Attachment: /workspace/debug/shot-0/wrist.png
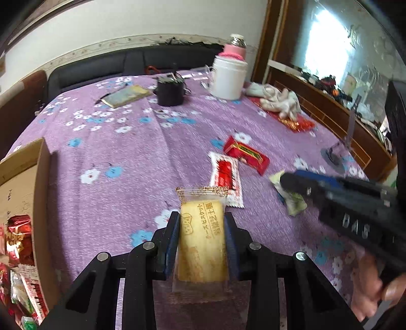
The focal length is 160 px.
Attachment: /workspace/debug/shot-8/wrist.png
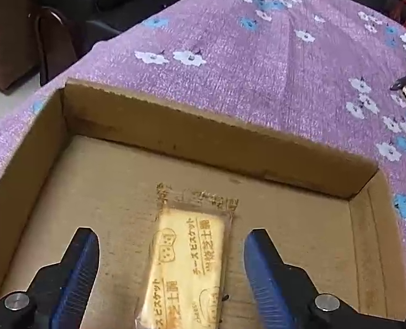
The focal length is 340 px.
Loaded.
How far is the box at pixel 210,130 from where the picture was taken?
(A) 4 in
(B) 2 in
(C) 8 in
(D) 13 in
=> (C) 8 in
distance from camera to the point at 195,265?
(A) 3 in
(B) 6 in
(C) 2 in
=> (B) 6 in
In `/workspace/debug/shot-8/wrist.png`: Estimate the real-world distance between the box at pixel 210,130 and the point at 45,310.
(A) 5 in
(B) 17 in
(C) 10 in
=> (A) 5 in
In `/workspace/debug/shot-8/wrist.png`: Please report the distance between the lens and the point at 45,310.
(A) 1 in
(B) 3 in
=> (B) 3 in
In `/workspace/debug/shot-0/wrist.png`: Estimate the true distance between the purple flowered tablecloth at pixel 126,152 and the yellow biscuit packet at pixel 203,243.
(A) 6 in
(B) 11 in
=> (A) 6 in
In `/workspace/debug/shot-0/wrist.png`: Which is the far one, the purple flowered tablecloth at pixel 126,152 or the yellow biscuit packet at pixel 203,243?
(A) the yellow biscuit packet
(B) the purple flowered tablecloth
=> (B) the purple flowered tablecloth
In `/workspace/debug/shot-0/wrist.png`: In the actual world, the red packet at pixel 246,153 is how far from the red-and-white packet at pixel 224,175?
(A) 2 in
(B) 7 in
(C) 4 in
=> (A) 2 in
